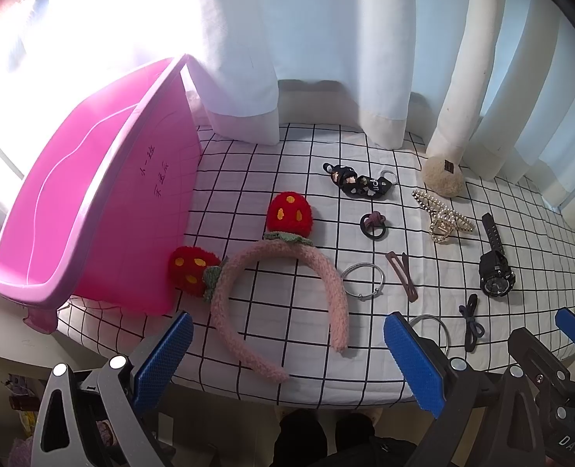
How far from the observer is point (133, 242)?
0.588ft

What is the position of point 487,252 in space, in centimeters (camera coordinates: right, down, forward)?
(29.7, 2.4, 26.3)

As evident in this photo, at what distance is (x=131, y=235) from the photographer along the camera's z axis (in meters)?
0.176

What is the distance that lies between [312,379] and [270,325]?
7.5 cm

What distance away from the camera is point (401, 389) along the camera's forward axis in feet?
0.652

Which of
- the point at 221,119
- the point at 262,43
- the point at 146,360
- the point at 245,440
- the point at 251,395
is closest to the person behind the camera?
the point at 146,360

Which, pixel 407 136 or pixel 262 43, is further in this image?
pixel 407 136

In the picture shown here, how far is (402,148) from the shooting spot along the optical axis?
370mm

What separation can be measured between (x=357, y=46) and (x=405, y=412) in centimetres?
113.8

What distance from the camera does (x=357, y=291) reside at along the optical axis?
0.851ft

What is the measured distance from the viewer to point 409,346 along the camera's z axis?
79 millimetres

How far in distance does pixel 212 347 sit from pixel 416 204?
0.329 meters

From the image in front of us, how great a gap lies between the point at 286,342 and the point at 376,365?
10.2cm

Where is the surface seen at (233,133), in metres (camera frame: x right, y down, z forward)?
(-0.094, -0.174, 0.384)

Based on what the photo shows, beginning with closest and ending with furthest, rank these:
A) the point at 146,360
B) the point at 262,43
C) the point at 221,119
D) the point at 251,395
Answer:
the point at 146,360, the point at 251,395, the point at 262,43, the point at 221,119

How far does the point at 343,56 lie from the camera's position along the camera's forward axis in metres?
0.293

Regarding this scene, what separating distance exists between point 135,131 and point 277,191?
0.709 feet

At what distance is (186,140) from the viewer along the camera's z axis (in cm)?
30.6

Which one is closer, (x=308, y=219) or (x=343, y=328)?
(x=343, y=328)

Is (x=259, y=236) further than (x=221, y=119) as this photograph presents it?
No

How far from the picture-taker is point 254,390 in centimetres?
21.3

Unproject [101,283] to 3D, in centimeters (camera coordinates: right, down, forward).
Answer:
(-13.8, 3.5, 13.4)

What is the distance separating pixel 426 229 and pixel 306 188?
18.0cm
